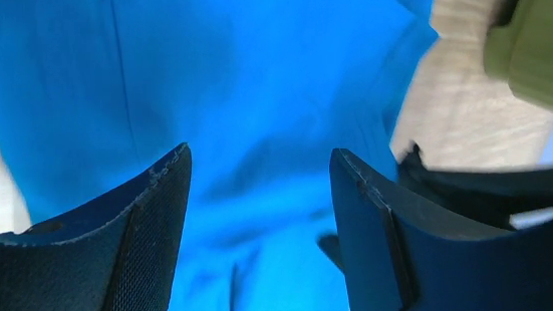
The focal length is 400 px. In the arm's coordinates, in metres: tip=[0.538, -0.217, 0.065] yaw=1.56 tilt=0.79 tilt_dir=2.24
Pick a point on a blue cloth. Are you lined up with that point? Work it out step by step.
Blue cloth: at (147, 5)
Spot straight below the gripper: (210, 116)
Offset right in the image ≈ -0.025 m
Offset up in the image ≈ 0.052 m
Image right, in the arm's axes = (cos(yaw), sin(yaw)) = (cos(1.56), sin(1.56)) = (0.011, 1.000)
Image up, in the arm's axes = (-sin(yaw), cos(yaw)) = (-1.000, 0.011)
Move = offset right · image right + offset up · image up = -0.025 · (0.011, 1.000) + 0.052 · (-1.000, 0.011) = (-0.052, -0.024) m
New position = tip + move = (0.538, -0.217) + (-0.052, -0.024) = (0.486, -0.241) m
Distance to move = √((-0.052)² + (-0.024)²) = 0.057 m
Lined up (within 0.02 m)? 0.057 ≥ 0.02, so no
